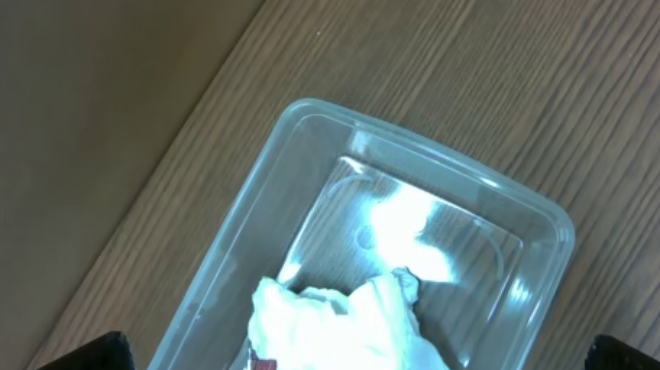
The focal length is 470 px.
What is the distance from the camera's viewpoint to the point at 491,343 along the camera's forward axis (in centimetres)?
30.8

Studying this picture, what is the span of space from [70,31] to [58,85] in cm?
3.8

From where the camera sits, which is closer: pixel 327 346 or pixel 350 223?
pixel 327 346

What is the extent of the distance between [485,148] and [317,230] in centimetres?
14.6

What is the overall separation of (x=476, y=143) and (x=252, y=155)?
18.6cm

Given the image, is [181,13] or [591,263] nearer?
[591,263]

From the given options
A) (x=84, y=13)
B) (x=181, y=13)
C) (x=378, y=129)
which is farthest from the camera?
(x=181, y=13)

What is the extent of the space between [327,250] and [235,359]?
0.113m

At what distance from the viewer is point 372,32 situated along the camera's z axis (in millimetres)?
398

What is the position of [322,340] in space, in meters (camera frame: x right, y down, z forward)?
(-0.005, 0.107, 0.324)

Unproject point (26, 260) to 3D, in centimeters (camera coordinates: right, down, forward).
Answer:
(-23.1, 5.8, 36.9)

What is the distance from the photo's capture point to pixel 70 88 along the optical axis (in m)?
0.325

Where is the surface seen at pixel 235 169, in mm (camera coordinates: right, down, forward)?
(-81, -13, 409)

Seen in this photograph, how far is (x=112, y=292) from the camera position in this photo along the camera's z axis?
41.9 centimetres

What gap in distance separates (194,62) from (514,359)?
33.4 cm

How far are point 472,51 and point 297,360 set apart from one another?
272 millimetres

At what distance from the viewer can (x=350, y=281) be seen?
364 millimetres

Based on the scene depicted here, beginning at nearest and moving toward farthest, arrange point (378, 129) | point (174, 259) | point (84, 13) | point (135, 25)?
point (378, 129)
point (84, 13)
point (135, 25)
point (174, 259)

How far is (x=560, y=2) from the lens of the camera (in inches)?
14.20

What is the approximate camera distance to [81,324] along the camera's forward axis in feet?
1.383

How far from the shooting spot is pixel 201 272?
29.4cm

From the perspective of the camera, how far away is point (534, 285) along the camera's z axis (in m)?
0.257

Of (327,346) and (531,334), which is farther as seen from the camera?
(327,346)
